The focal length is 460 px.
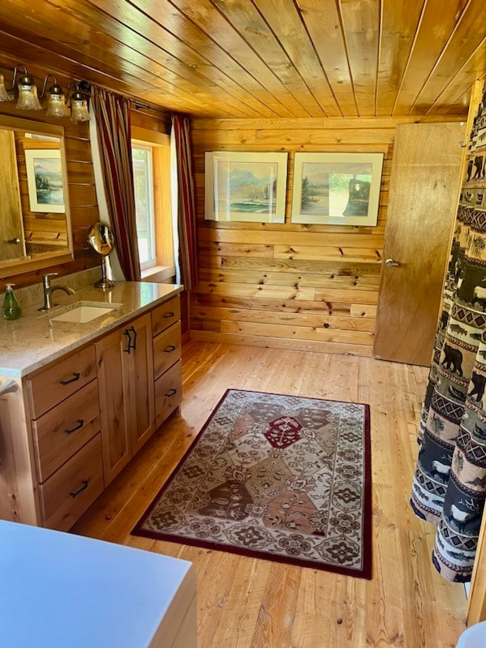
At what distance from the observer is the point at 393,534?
2123 mm

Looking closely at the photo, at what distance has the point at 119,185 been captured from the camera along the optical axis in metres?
2.97

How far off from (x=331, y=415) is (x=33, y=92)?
2565 mm

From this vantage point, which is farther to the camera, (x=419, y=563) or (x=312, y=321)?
(x=312, y=321)

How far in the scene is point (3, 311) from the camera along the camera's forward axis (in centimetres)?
214

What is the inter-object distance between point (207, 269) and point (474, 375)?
330 centimetres

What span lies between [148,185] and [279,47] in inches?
88.7

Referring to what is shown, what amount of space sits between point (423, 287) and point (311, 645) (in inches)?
119

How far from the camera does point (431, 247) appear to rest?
3.83m

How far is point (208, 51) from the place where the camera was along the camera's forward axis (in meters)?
2.05

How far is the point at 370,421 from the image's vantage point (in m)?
3.15

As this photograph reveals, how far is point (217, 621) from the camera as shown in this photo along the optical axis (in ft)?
5.47

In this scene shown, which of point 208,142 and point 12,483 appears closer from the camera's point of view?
point 12,483

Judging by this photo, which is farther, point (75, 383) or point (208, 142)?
point (208, 142)

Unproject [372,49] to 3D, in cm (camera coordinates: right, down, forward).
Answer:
(55, -117, 196)

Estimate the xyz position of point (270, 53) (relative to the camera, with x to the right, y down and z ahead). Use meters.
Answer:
(0.12, -1.21, 2.07)

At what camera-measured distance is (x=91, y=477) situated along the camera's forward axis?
207 centimetres

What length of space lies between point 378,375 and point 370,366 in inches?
7.6

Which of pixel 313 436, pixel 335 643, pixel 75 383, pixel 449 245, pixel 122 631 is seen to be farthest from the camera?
pixel 449 245

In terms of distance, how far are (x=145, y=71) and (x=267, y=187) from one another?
1860 millimetres

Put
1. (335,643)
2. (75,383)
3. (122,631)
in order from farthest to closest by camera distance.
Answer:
1. (75,383)
2. (335,643)
3. (122,631)

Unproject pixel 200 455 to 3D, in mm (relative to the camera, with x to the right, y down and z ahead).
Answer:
(-247, 770, 2706)

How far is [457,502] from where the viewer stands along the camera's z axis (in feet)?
5.22
